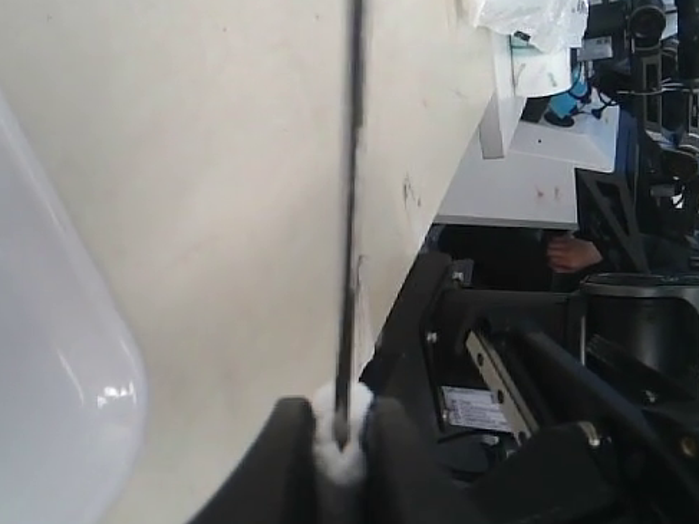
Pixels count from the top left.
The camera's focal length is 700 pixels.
- the skewer near (352, 162) depth from viewpoint (centimeters): 41.9
- farther item, pixel (472, 26) vs pixel (349, 177): pixel (472, 26)
- pixel (445, 432) camera depth (centimeters): 51.2
- pixel (349, 177) ↔ the skewer near (352, 162) distance (centimeters): 1.1
- true distance pixel (216, 119) to pixel (342, 441) (centimeters): 21.5
- foreground pick, pixel (221, 284) vs pixel (23, 89): pixel (23, 89)
- pixel (342, 441) depth (from camera) (centimeters): 10.0
